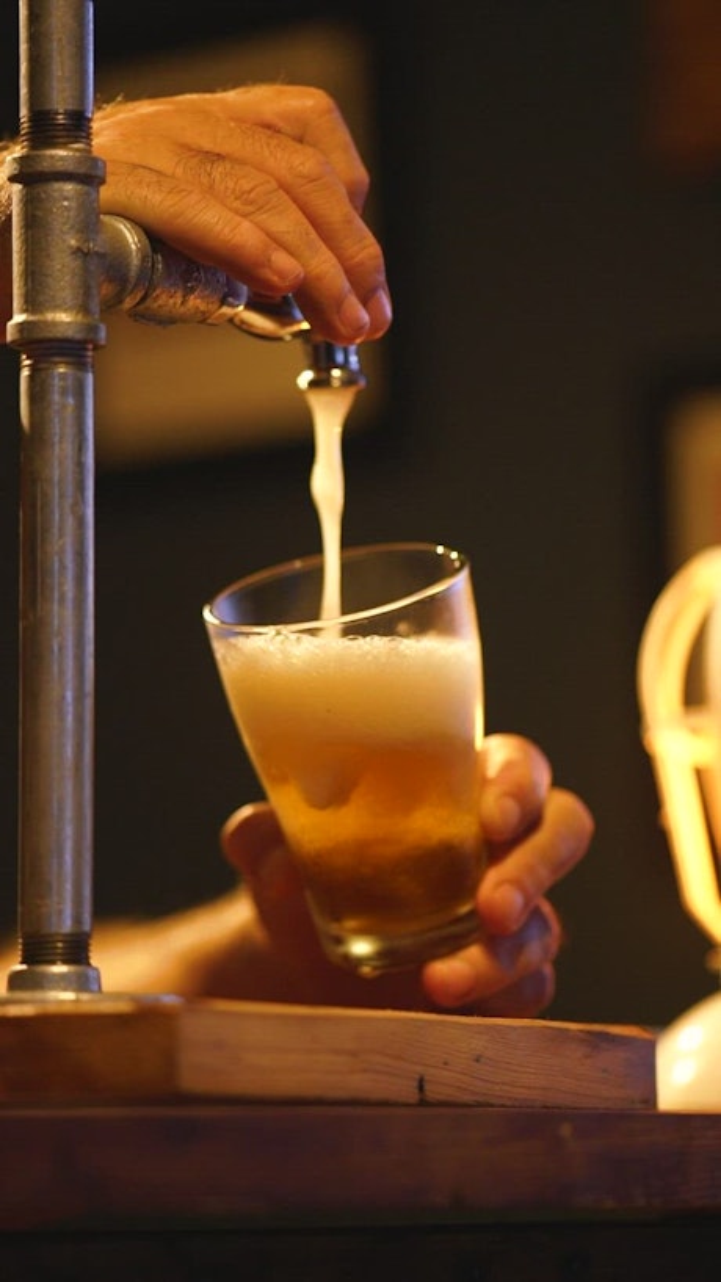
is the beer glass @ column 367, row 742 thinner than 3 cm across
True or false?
False.

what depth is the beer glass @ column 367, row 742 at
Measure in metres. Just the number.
1.000

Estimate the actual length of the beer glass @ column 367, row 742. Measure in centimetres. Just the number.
13.0

